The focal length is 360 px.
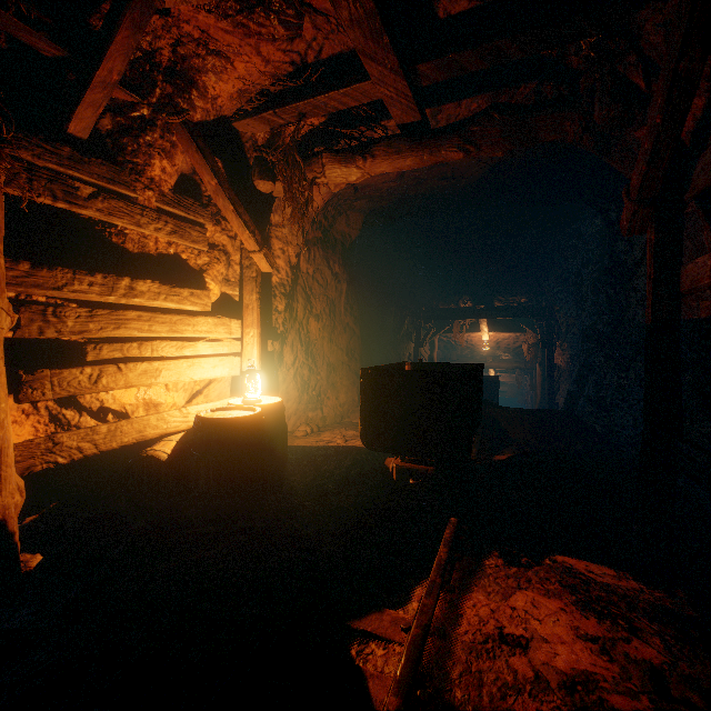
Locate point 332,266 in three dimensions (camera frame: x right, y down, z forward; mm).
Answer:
(-470, -1846, 7340)

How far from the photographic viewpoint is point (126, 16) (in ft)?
8.28

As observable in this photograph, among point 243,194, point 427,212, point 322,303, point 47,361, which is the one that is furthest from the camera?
point 427,212

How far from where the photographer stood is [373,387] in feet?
10.9

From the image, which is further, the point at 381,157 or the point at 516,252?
the point at 516,252

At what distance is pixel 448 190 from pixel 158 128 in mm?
4855

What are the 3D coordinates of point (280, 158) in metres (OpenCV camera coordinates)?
(-0.84, -2.22, 4.00)

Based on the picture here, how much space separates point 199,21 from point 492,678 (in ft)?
15.5

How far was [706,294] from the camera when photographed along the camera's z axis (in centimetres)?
330

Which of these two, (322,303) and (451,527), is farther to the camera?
(322,303)

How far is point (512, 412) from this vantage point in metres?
6.76

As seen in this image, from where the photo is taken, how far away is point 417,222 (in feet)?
29.7

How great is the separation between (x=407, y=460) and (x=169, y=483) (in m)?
2.29

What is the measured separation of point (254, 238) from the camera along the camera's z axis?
4266mm

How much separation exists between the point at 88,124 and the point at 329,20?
7.11 feet

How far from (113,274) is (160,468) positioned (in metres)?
1.83

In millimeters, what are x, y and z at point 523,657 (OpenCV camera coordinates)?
(863, 1547, 1823)

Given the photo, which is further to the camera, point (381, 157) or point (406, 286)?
point (406, 286)

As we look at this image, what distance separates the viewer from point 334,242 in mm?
7371

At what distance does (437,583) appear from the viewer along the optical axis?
2.34m

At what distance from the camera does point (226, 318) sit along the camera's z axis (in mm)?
4449

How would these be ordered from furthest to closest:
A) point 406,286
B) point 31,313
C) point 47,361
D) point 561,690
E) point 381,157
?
1. point 406,286
2. point 381,157
3. point 47,361
4. point 31,313
5. point 561,690

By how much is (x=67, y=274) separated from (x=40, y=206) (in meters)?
0.65
